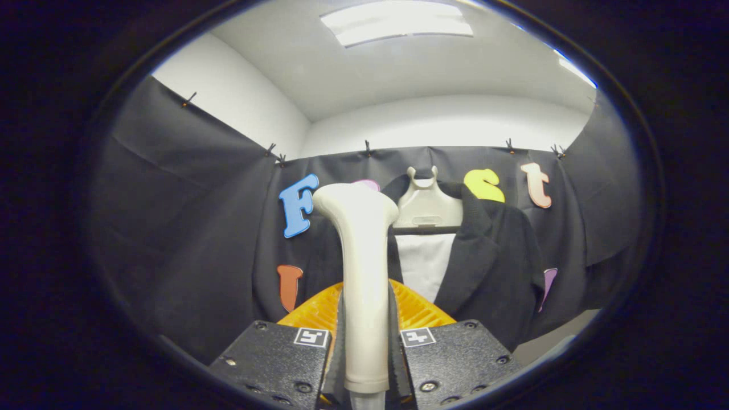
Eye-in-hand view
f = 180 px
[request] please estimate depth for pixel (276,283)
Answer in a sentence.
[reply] Along the camera's viewing axis, pixel (276,283) is 74.4 cm out.
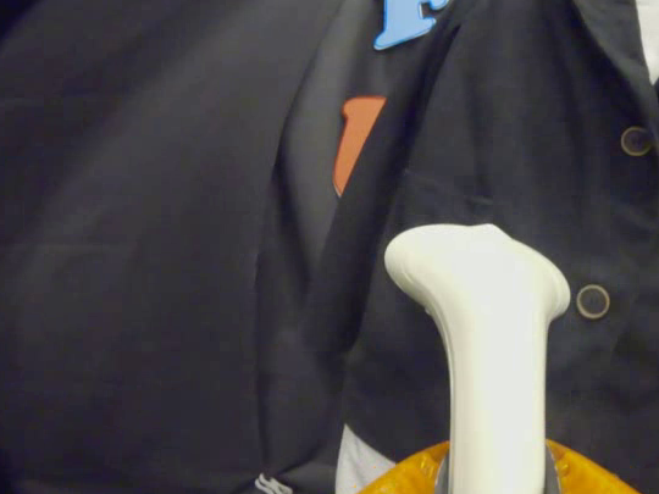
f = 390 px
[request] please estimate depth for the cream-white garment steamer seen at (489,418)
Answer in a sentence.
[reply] Along the camera's viewing axis, the cream-white garment steamer seen at (489,418) is 10.3 cm out.
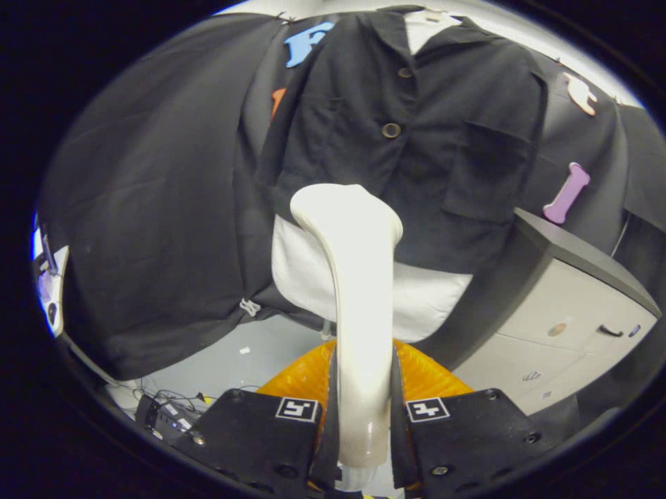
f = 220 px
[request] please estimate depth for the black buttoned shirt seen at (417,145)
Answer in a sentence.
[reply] Along the camera's viewing axis, the black buttoned shirt seen at (417,145) is 26.2 cm out.
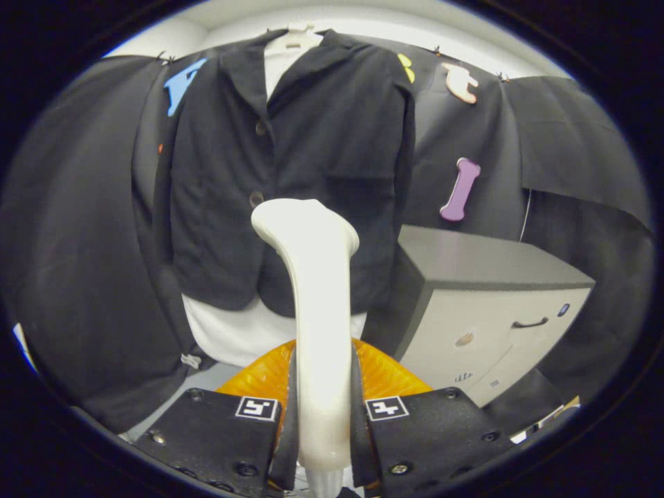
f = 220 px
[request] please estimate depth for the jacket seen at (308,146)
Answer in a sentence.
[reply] Along the camera's viewing axis, the jacket seen at (308,146) is 29.8 cm out.
